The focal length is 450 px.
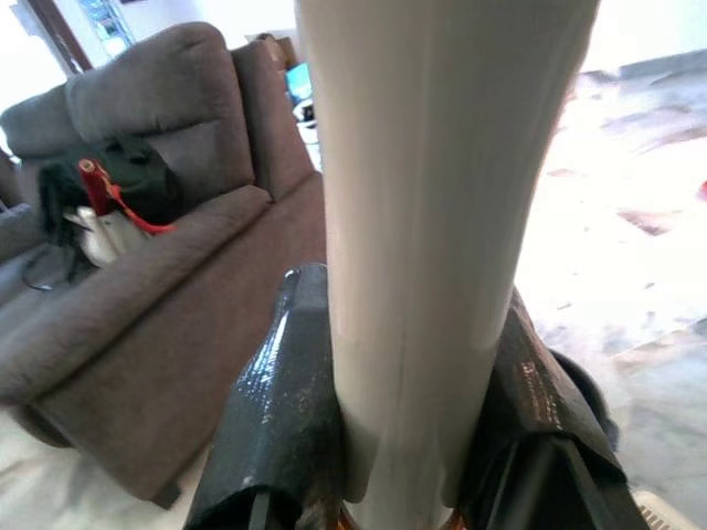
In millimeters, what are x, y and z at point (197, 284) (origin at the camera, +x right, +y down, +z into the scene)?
(-328, 44, 922)

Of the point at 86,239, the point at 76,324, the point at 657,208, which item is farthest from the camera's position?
the point at 657,208

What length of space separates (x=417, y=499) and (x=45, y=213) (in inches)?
50.70

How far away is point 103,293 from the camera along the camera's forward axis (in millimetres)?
830

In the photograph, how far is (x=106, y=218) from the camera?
3.177 ft

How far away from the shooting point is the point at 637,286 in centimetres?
107.4

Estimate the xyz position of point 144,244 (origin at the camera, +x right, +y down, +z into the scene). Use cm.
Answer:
(-43.5, -3.8, 91.6)

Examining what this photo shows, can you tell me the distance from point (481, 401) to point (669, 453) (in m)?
0.94

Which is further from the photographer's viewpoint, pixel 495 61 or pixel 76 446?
pixel 76 446

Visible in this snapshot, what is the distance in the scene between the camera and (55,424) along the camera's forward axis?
2.644ft

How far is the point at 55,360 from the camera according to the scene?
0.78 meters

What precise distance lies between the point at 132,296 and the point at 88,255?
1.146 feet

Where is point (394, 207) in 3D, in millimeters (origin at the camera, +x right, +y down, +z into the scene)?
(5, -8, 63)

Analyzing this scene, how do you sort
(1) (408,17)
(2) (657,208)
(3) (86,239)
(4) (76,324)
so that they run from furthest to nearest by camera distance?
(2) (657,208) → (3) (86,239) → (4) (76,324) → (1) (408,17)

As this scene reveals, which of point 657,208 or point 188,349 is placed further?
point 657,208

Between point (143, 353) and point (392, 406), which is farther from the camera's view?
point (143, 353)

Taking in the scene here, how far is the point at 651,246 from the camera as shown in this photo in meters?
1.17

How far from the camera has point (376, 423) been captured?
2.35 inches

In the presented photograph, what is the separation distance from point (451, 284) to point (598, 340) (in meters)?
1.06

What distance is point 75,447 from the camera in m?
0.84

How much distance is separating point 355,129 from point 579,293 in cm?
120.0

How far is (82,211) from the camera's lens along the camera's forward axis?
96.0 centimetres
